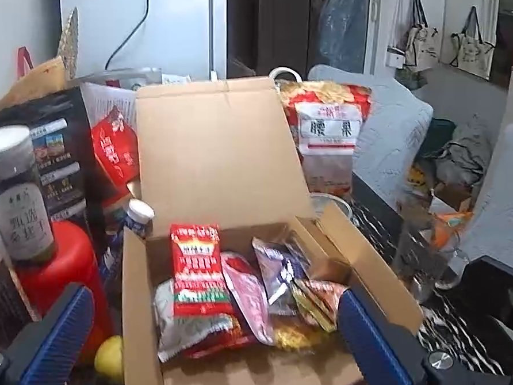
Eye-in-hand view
**Question:** When shrinking the frame from the right edge only, which survives the crop longest, the red canister or the red spicy-strip packet at (199, 285)?
[A] the red canister
[B] the red spicy-strip packet
**Answer:** A

**Question:** On a mirror-reversed display of this view, which side of the red spicy-strip packet at (199, 285) would the red canister show up on, right or left?
[A] right
[B] left
**Answer:** A

**Question:** If this photo were rotated 180 degrees, would the lemon end up left of centre?
[A] no
[B] yes
**Answer:** A

**Question:** If a level laser beam moves downward across the image from its top, which of the red spicy-strip packet at (199, 285) or the lemon does it cross first?
[A] the red spicy-strip packet
[B] the lemon
**Answer:** A

